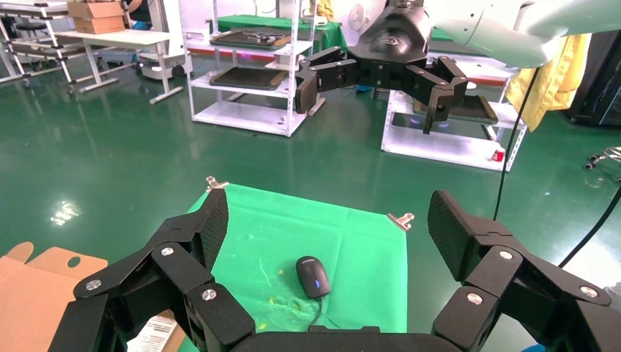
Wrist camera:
How long would the mouse be if I held it up to a ruler?
A: 9.3 centimeters B: 14.4 centimeters

A: 9.3 centimeters

Give the depth of the mouse relative to the camera.
A: 32.3 centimeters B: 66.5 centimeters C: 15.7 centimeters D: 7.6 centimeters

B: 66.5 centimeters

Does a 8 centimeters opening suffice to grasp the mouse across its width?
A: Yes B: No

A: Yes

